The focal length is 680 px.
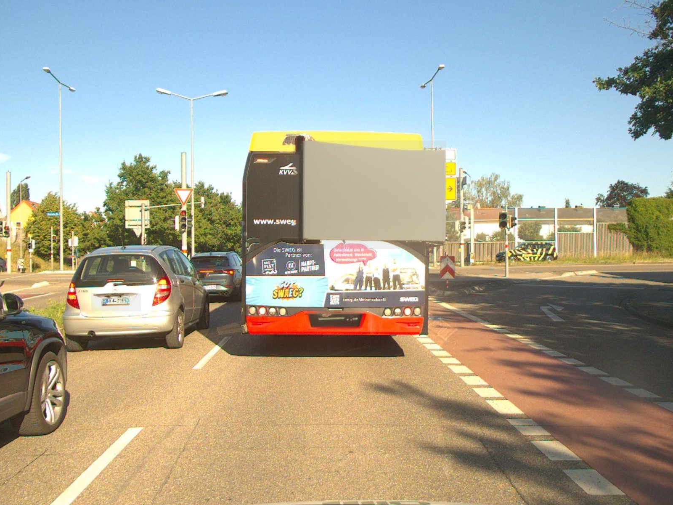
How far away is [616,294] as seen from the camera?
74.0 feet

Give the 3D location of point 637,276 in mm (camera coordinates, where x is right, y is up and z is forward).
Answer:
(13994, -1076, 31490)

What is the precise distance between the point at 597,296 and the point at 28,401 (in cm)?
1992

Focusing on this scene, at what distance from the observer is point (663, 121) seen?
14.5 meters

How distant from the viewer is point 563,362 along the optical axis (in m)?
9.44

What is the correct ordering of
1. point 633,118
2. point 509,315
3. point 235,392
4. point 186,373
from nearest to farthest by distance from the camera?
point 235,392 → point 186,373 → point 633,118 → point 509,315

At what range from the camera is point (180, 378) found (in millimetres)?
8079

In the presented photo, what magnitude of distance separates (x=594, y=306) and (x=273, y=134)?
12546 millimetres

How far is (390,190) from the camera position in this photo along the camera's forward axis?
9.11m

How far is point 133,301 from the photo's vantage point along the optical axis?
33.9ft

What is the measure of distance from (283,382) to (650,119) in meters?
10.5

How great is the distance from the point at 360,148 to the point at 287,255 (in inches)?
65.9

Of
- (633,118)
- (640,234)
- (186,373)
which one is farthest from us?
(640,234)

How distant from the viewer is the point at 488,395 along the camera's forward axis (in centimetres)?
728

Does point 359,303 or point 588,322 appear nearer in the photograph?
point 359,303

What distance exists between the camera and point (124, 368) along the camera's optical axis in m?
9.08

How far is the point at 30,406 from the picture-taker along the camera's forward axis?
5453 mm

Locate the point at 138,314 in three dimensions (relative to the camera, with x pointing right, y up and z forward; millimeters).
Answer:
(-2991, -884, 10259)

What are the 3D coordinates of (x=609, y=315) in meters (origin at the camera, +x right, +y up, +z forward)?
(6.46, -1.43, 16.06)

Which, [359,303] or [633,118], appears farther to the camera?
[633,118]

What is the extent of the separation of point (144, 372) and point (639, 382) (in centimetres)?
611

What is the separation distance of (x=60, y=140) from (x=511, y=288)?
1258 inches

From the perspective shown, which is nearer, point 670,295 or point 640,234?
point 670,295
